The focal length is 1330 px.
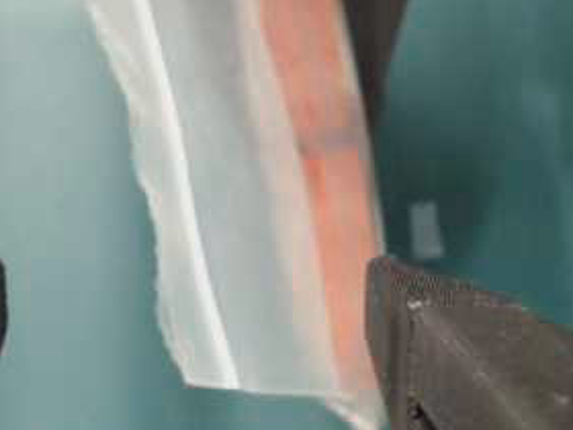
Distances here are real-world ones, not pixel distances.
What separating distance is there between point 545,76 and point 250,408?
0.462 feet

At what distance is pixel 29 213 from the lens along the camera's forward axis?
1.392ft

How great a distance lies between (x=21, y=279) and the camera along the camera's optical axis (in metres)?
0.42

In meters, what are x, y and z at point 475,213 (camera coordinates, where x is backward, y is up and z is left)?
(-0.421, 0.000, -0.059)

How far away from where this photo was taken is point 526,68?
1.418 feet

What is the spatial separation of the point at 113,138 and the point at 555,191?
140 millimetres

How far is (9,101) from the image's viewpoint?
43.5 cm

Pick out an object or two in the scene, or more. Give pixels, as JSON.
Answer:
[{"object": "bag", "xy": [228, 103]}]

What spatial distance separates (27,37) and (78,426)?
13.0cm

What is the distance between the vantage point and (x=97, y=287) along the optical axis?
1.362 ft

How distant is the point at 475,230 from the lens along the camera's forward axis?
42.0 cm

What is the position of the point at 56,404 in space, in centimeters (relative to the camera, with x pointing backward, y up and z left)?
(-41.1, -5.9, 7.2)

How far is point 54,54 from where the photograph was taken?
43.6 centimetres

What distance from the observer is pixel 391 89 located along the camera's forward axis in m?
0.43
